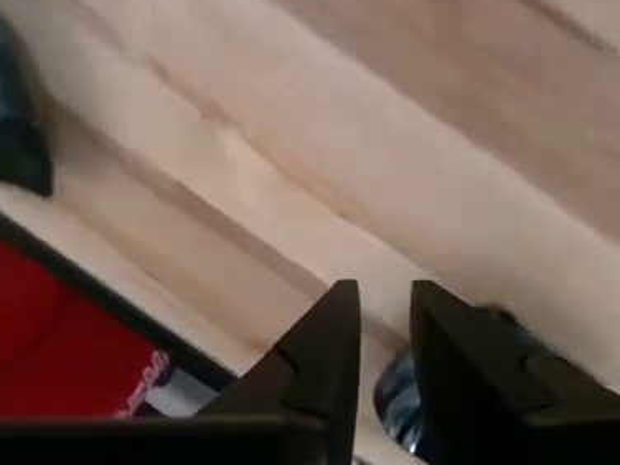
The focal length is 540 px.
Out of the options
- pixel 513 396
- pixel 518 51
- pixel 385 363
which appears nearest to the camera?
pixel 513 396

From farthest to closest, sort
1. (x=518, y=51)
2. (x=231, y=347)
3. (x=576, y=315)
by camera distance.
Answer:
(x=231, y=347) → (x=576, y=315) → (x=518, y=51)

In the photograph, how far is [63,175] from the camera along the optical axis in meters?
0.25

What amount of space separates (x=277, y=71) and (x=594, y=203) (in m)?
0.11

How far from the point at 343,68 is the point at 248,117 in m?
0.04

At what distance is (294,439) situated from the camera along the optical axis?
0.04 metres

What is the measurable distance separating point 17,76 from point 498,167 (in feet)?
0.57

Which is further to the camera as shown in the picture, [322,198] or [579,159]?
[322,198]

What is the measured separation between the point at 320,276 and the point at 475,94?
9.9 centimetres

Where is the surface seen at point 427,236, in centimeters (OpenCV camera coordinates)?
(4.2, 0.1, 18.7)

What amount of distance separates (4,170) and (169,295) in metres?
0.09

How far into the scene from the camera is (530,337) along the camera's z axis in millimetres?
195

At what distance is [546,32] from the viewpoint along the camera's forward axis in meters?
0.14

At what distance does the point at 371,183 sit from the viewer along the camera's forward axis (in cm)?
18.4

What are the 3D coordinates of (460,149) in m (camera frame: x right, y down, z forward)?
(0.047, -0.026, 0.163)

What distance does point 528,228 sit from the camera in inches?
6.67

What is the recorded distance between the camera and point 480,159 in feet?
0.53

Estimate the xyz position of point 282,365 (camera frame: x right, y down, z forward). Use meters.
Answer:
(-0.003, 0.017, 0.070)

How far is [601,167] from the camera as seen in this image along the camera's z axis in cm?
14.9

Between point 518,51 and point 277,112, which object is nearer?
point 518,51

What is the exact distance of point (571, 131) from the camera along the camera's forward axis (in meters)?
0.15

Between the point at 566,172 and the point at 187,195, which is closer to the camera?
the point at 566,172

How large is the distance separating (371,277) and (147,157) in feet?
0.34
